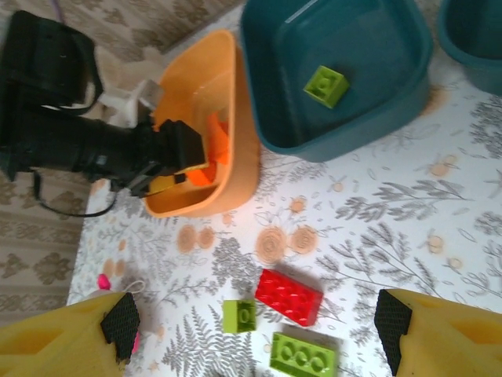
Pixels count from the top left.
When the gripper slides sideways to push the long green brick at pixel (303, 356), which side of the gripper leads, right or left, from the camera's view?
right

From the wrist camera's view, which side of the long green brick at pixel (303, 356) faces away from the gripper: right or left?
right

